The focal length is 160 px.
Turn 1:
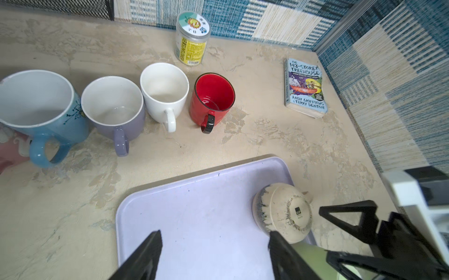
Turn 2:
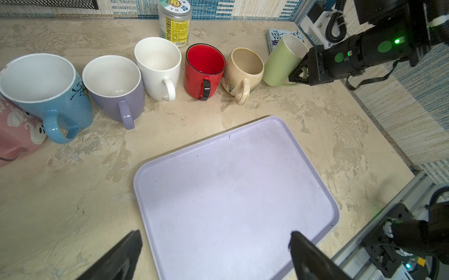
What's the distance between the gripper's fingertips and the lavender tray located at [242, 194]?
about 10 inches
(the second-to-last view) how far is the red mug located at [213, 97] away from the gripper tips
about 13 inches
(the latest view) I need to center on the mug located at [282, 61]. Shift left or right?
right
